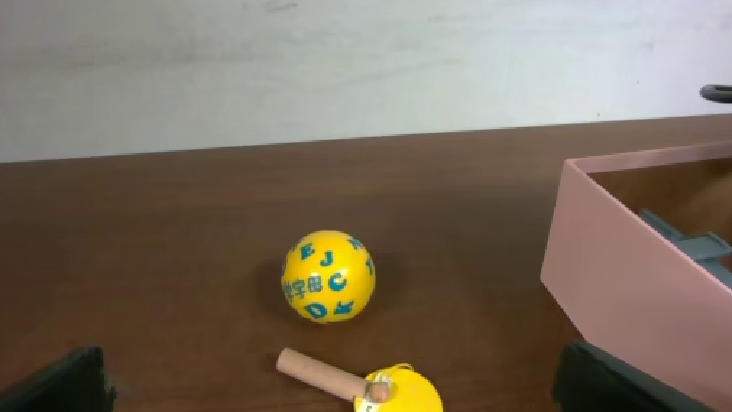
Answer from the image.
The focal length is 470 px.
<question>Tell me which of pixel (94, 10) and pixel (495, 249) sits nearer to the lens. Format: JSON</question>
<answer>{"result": "pixel (495, 249)"}</answer>
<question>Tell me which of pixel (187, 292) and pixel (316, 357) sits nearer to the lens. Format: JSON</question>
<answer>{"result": "pixel (316, 357)"}</answer>
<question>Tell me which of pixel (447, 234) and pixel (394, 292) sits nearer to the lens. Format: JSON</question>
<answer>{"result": "pixel (394, 292)"}</answer>
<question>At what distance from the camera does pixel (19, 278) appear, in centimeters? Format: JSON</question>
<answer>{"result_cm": 38.5}</answer>
